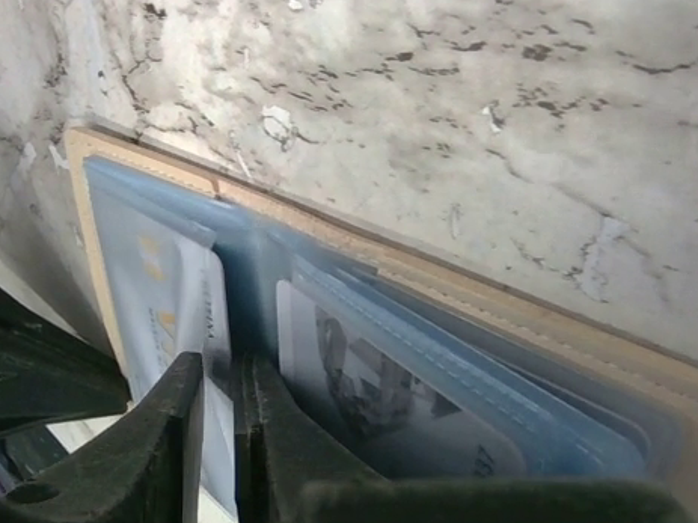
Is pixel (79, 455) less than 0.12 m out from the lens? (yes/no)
Yes

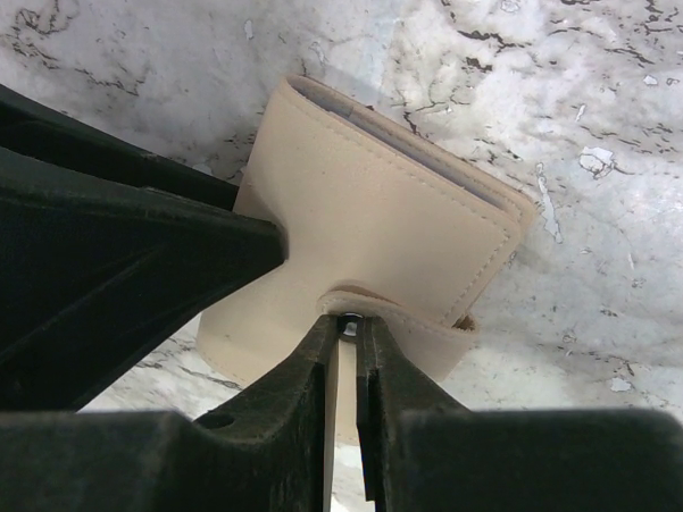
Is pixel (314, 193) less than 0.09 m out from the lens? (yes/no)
No

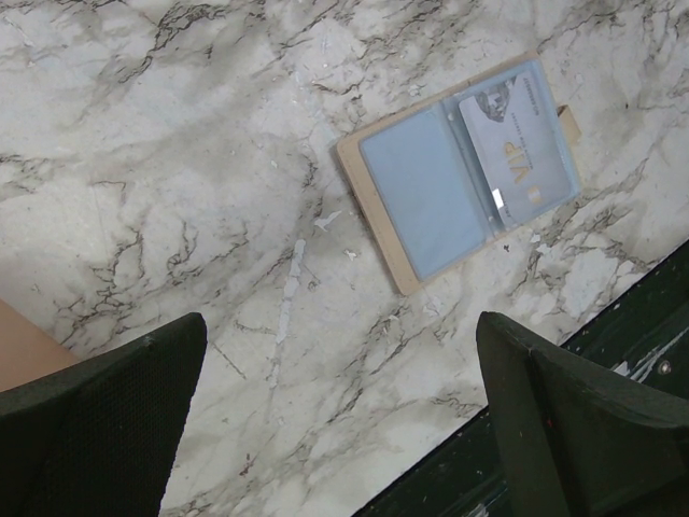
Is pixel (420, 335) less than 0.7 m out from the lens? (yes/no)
Yes

